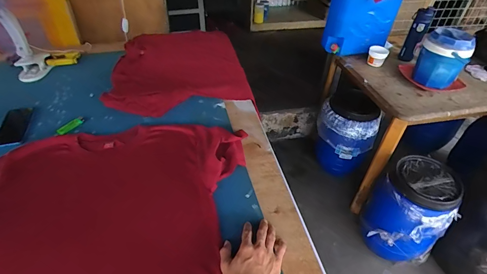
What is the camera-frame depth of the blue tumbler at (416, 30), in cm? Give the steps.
Edges: (427, 7), (405, 61)
Physical size across the line of sight ≈ 29.4 cm
Size in the image = √((427 − 405)² + (61 − 7)²) = 58 px
Focal length ≈ 290 px
Distance from the camera = focal length × physical size / size in the image = 290 × 29.4 / 58 = 147.0 cm
